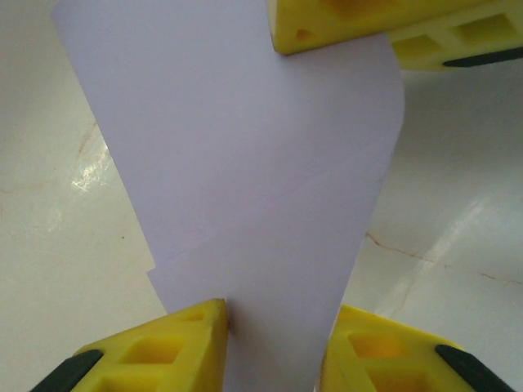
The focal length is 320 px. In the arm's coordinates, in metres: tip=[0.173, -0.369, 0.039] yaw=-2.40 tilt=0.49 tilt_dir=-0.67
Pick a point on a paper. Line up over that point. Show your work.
Paper: pixel (251, 153)
Going straight down, the gripper lands at: (267, 315)
Gap right in the image ≈ -0.004 m
Gap up in the image ≈ 0.047 m
Image right, in the arm's axes = (cos(yaw), sin(yaw)) = (cos(-2.40), sin(-2.40)) = (-0.737, -0.675)
Image up, in the arm's axes = (-sin(yaw), cos(yaw)) = (0.675, -0.737)
Move = gap right × image right + gap up × image up = -0.004 × (-0.737, -0.675) + 0.047 × (0.675, -0.737) = (0.035, -0.032) m
Goal = tip + move = (0.173, -0.369) + (0.035, -0.032) = (0.208, -0.401) m
Distance to move = √(0.035² + (-0.032)²) = 0.047 m
Lined up to begin with (within 0.02 m)? 0.047 ≥ 0.02, so no
